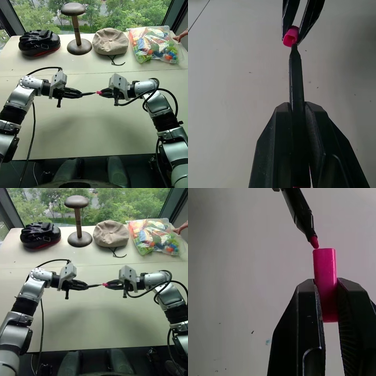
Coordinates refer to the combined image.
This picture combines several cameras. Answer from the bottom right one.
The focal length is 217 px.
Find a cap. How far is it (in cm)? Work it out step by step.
Pixel: (324, 276)
Endpoints: (323, 248), (328, 321)
Apparent size = sqrt((328 - 323)^2 + (321 - 248)^2) = 73 px
True size ≈ 3.3 cm
Distance from the camera = focal length * true size / apparent size = 217 * 3.3 / 73 = 9.8 cm
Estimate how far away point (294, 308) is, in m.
0.07
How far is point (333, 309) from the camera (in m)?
0.09
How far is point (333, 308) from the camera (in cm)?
9.2
